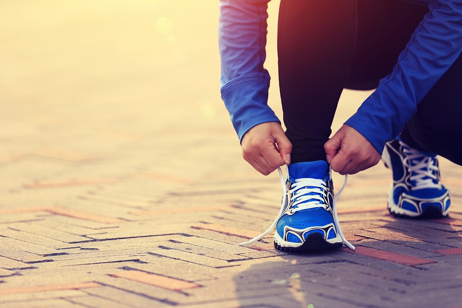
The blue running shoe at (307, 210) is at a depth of 141.8 cm.
